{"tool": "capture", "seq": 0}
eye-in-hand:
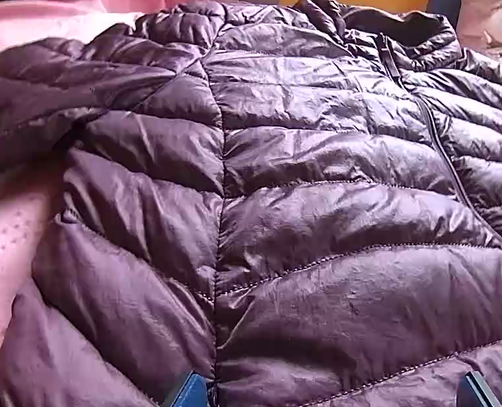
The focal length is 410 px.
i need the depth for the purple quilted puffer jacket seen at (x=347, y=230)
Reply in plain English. In this image, the depth of the purple quilted puffer jacket seen at (x=347, y=230) is roughly 16 cm.
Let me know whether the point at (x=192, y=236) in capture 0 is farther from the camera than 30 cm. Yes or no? No
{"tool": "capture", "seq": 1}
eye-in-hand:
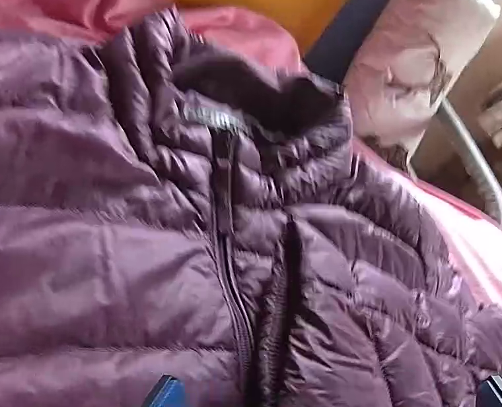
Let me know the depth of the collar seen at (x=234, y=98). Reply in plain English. The estimated depth of the collar seen at (x=234, y=98) from the camera is 28 cm.
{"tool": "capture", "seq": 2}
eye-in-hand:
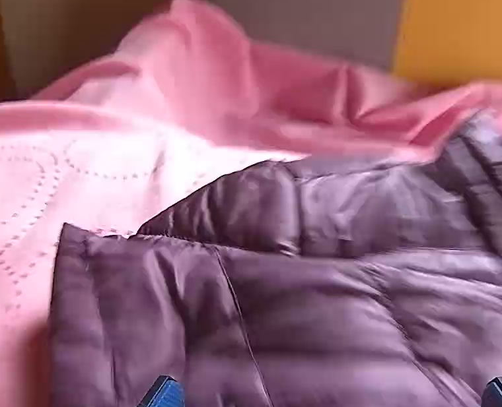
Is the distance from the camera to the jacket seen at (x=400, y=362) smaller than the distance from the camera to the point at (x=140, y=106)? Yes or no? Yes
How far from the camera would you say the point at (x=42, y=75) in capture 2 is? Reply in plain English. Measured from the camera, the point at (x=42, y=75) in capture 2 is 112 cm away.
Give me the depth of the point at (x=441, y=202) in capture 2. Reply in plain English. The camera is separated from the point at (x=441, y=202) in capture 2 by 18 cm.
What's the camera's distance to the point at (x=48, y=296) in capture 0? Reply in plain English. From the look of it, the point at (x=48, y=296) in capture 0 is 13 cm from the camera.
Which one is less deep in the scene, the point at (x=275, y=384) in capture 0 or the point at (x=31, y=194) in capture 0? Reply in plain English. Of the point at (x=275, y=384) in capture 0 and the point at (x=31, y=194) in capture 0, nearest the camera position is the point at (x=275, y=384) in capture 0.
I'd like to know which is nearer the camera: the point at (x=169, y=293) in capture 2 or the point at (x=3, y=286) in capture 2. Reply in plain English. Of the point at (x=3, y=286) in capture 2 and the point at (x=169, y=293) in capture 2, the one nearer the lens is the point at (x=169, y=293) in capture 2.
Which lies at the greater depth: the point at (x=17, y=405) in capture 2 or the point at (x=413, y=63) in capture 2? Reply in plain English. Between the point at (x=17, y=405) in capture 2 and the point at (x=413, y=63) in capture 2, the greater distance from the camera belongs to the point at (x=413, y=63) in capture 2.
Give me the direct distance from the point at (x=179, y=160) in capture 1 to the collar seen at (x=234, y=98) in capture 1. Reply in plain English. The actual distance between the point at (x=179, y=160) in capture 1 and the collar seen at (x=234, y=98) in capture 1 is close to 9 cm.
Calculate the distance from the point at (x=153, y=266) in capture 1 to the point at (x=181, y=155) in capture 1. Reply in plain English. In the real scene, the point at (x=153, y=266) in capture 1 and the point at (x=181, y=155) in capture 1 are separated by 7 cm, point to point.
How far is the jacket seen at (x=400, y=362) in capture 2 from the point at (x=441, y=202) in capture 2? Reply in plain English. Going straight from the jacket seen at (x=400, y=362) in capture 2 to the point at (x=441, y=202) in capture 2 covers 10 cm.
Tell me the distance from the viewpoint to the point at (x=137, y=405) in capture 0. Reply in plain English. The camera's distance to the point at (x=137, y=405) in capture 0 comes out to 10 cm.
